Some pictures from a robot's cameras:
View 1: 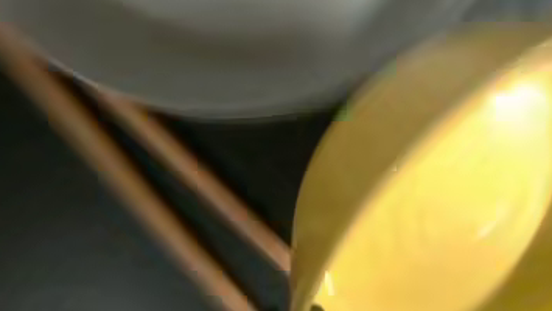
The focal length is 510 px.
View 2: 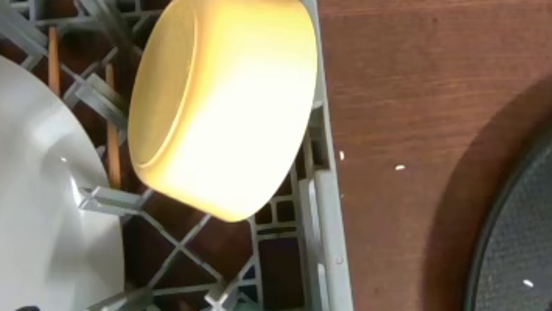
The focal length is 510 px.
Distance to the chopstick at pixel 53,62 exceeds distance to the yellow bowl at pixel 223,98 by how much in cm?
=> 12.3 cm
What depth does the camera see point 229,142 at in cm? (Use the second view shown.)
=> 20.5 cm
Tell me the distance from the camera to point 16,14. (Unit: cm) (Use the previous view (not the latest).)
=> 15.4 cm
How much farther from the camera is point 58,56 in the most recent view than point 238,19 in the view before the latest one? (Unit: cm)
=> 16.5 cm
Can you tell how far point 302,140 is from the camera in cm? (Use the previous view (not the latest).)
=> 18.0 cm
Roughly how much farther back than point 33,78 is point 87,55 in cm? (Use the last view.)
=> 8.9 cm
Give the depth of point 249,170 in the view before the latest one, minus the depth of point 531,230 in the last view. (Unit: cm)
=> -13.7 cm
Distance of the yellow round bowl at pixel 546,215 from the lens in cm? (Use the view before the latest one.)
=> 14.7 cm
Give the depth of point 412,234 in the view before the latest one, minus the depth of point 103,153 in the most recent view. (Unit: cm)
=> -17.4 cm
